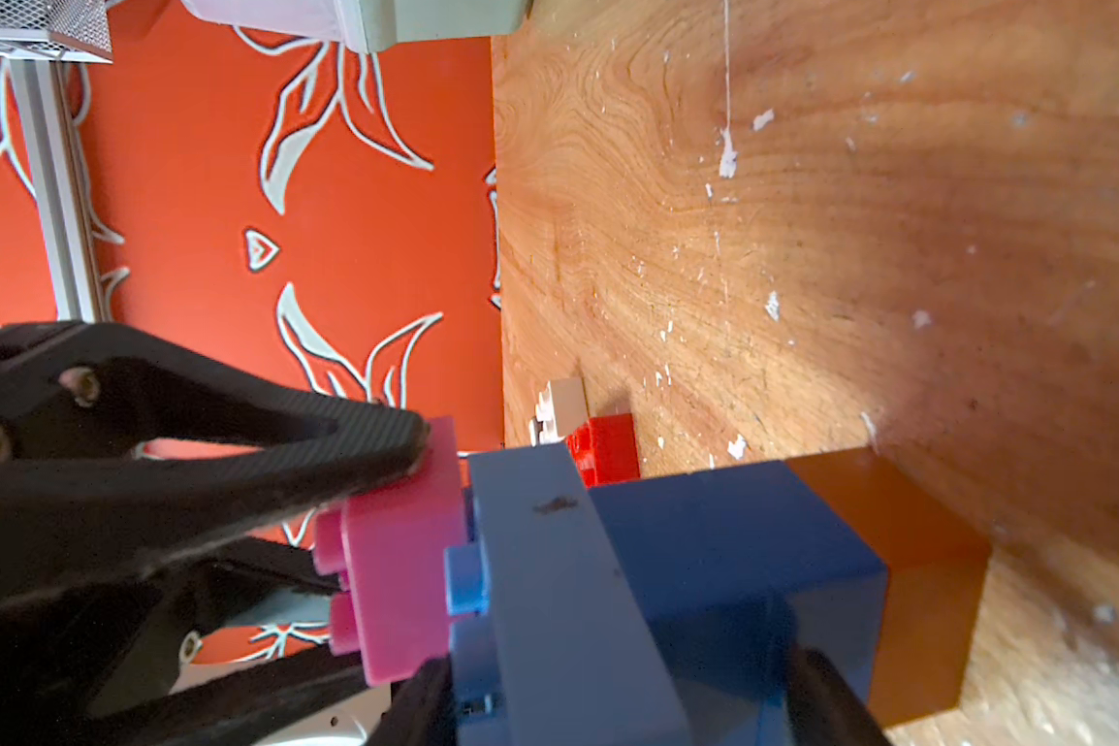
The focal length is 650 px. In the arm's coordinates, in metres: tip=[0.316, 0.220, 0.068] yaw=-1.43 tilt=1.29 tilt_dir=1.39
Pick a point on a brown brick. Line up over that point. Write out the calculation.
Brown brick: pixel (922, 586)
Where the gripper would land: (718, 670)
Error right in the image ≈ 0.006 m
Error up in the image ≈ 0.012 m
Image right, in the arm's axes = (cos(yaw), sin(yaw)) = (cos(-1.43), sin(-1.43)) = (0.140, -0.990)
Image up, in the arm's axes = (-sin(yaw), cos(yaw)) = (0.990, 0.140)
Move = error right × image right + error up × image up = 0.006 × (0.140, -0.990) + 0.012 × (0.990, 0.140) = (0.013, -0.004) m
Target = tip + move = (0.316, 0.220) + (0.013, -0.004) = (0.329, 0.216) m
Distance to move = √(0.013² + (-0.004)²) = 0.014 m
Lined up before moving (within 0.02 m)? 0.014 < 0.02, so yes
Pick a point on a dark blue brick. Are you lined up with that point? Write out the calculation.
Dark blue brick: pixel (720, 556)
Where the gripper would land: (718, 670)
Error right in the image ≈ -0.003 m
Error up in the image ≈ 0.017 m
Image right, in the arm's axes = (cos(yaw), sin(yaw)) = (cos(-1.43), sin(-1.43)) = (0.140, -0.990)
Image up, in the arm's axes = (-sin(yaw), cos(yaw)) = (0.990, 0.140)
Move = error right × image right + error up × image up = -0.003 × (0.140, -0.990) + 0.017 × (0.990, 0.140) = (0.016, 0.005) m
Target = tip + move = (0.316, 0.220) + (0.016, 0.005) = (0.332, 0.225) m
Distance to move = √(0.016² + 0.005²) = 0.017 m
Lined up (within 0.02 m)? 0.017 < 0.02, so yes
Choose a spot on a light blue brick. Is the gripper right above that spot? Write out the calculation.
Light blue brick: pixel (570, 658)
Where the gripper would land: (718, 670)
Error right in the image ≈ 0.013 m (measured parallel to the ground, though from here the point appears left of the landing spot)
Error up in the image ≈ 0.016 m
Image right, in the arm's axes = (cos(yaw), sin(yaw)) = (cos(-1.43), sin(-1.43)) = (0.140, -0.990)
Image up, in the arm's axes = (-sin(yaw), cos(yaw)) = (0.990, 0.140)
Move = error right × image right + error up × image up = 0.013 × (0.140, -0.990) + 0.016 × (0.990, 0.140) = (0.018, -0.011) m
Target = tip + move = (0.316, 0.220) + (0.018, -0.011) = (0.334, 0.209) m
Distance to move = √(0.018² + (-0.011)²) = 0.021 m
Lined up (within 0.02 m)? 0.021 ≥ 0.02, so no
